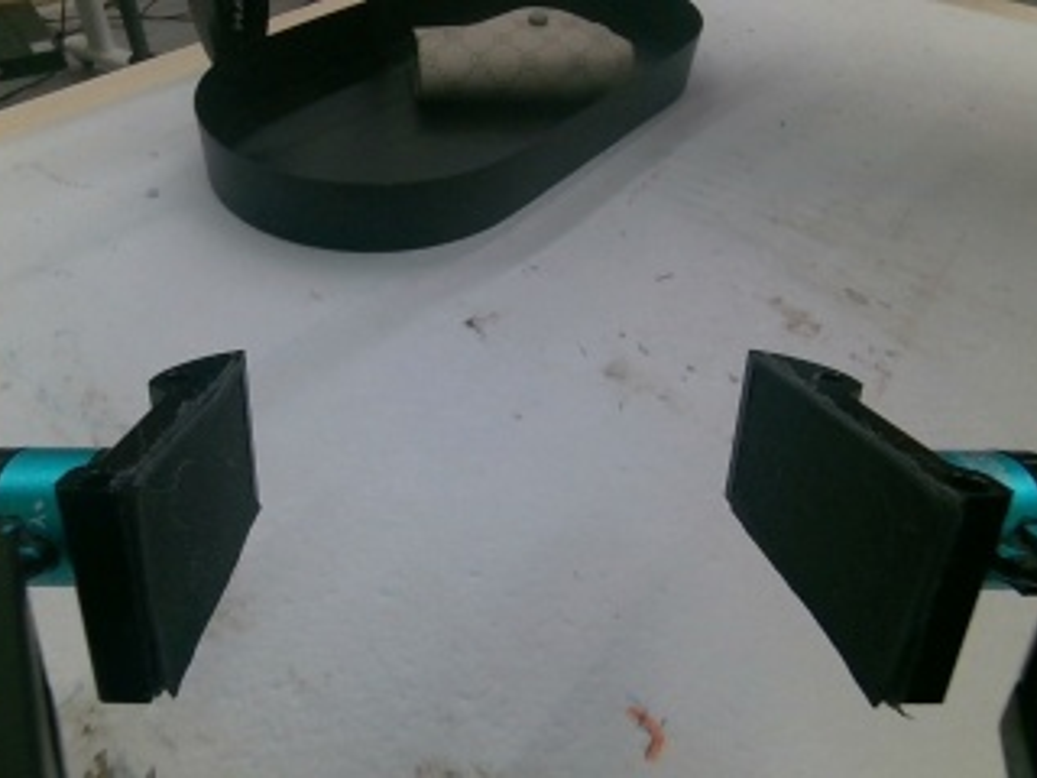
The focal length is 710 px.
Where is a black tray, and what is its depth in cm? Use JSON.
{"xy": [367, 196], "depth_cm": 25.4}
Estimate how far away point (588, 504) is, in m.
0.196
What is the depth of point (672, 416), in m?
0.219
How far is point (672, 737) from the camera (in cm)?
15.4
